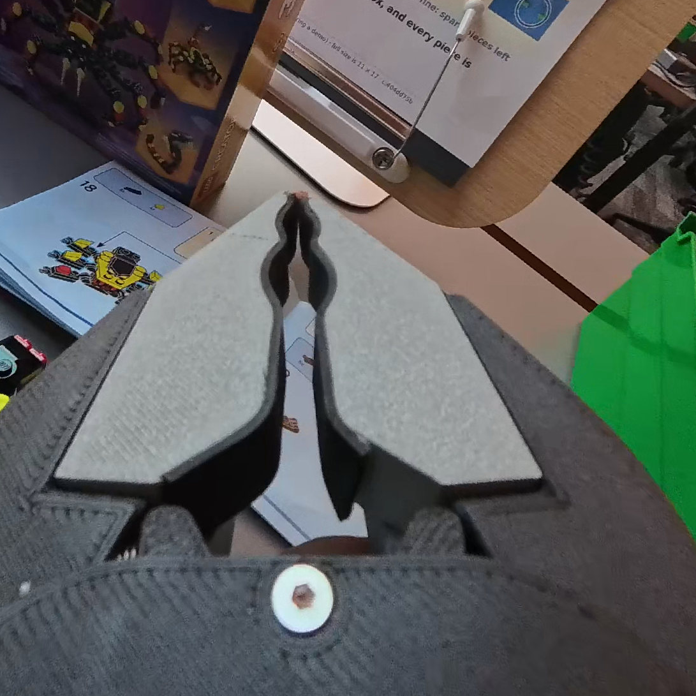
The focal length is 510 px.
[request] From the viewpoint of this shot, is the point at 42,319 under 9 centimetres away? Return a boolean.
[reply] False
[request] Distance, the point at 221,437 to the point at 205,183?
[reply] Approximately 22.3 centimetres.
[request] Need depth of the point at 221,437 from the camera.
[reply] Approximately 7.2 centimetres.
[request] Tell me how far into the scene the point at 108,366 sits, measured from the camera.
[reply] Approximately 7.9 centimetres.
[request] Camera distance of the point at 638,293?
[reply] Approximately 34.0 centimetres.
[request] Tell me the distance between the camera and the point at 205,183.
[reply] Approximately 26.1 centimetres.
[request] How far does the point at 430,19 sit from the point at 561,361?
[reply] Approximately 23.3 centimetres.
